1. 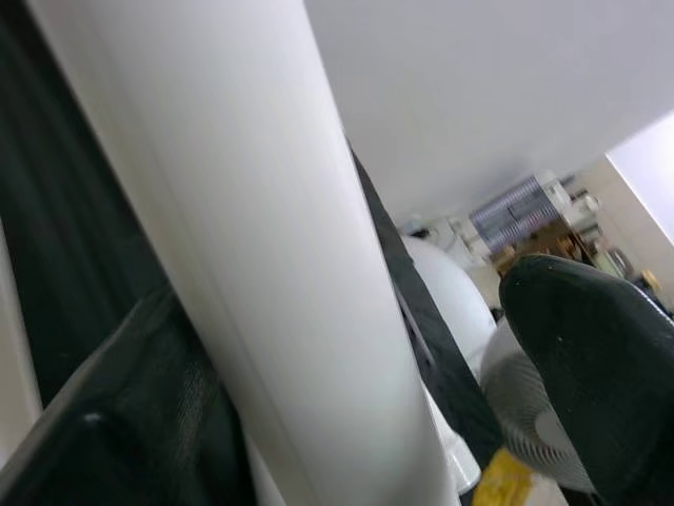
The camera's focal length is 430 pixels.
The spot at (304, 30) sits 2.4 inches from the camera.
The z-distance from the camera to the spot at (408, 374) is 3.0 inches.
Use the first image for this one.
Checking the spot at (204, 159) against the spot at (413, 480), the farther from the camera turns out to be the spot at (413, 480).
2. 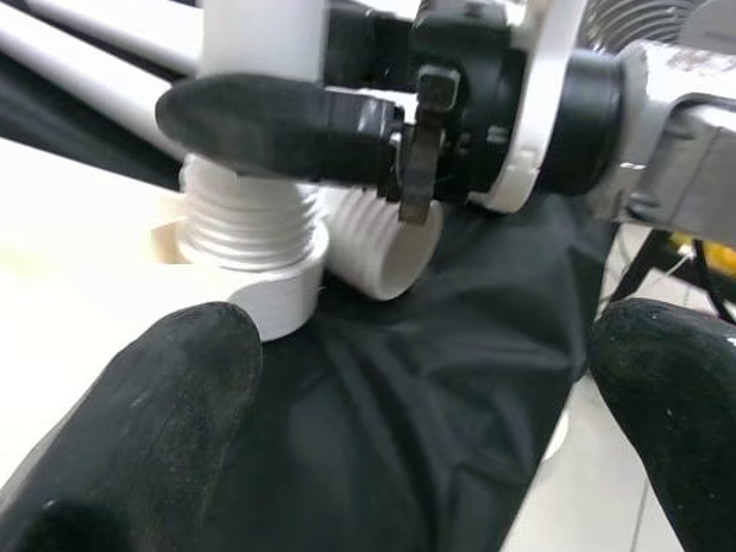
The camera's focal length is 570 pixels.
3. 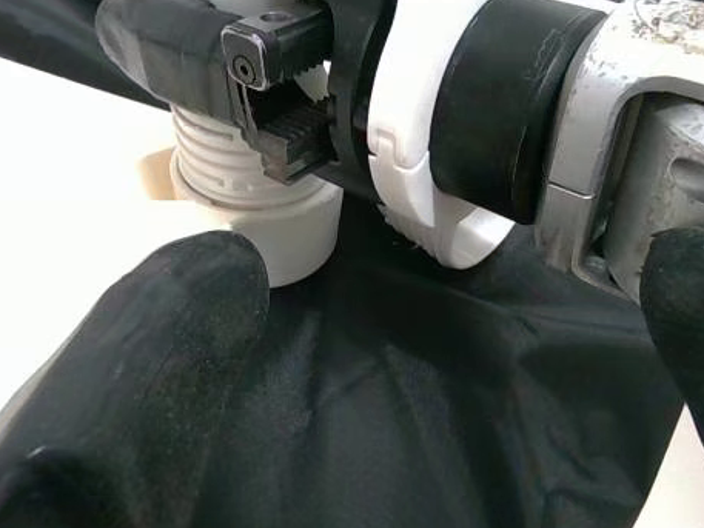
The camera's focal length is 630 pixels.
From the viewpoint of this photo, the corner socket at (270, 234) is 7.5 inches away.
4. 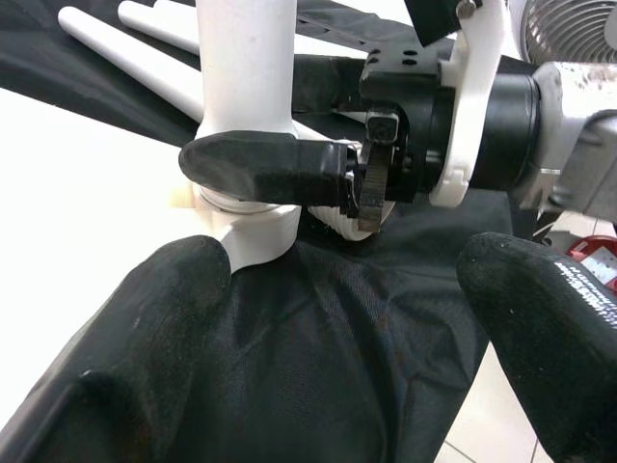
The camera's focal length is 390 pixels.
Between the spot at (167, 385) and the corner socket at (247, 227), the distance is 4.7 inches.
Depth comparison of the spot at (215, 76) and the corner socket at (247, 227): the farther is the corner socket at (247, 227).
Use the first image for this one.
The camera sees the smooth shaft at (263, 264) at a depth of 2.4 inches.
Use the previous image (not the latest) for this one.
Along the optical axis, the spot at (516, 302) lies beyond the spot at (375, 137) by 4.1 inches.
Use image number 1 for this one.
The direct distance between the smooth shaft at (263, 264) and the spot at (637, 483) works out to 2.4 inches.
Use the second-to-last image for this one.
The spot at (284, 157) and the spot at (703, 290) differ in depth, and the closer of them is the spot at (703, 290).
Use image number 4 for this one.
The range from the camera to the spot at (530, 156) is 5.5 inches.
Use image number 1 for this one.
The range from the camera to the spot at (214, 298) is 2.5 inches.
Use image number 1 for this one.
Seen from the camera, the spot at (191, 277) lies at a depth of 2.5 inches.
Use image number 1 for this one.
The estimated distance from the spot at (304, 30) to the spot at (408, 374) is 2.3 inches.
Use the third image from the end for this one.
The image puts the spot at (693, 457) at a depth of 2.8 inches.
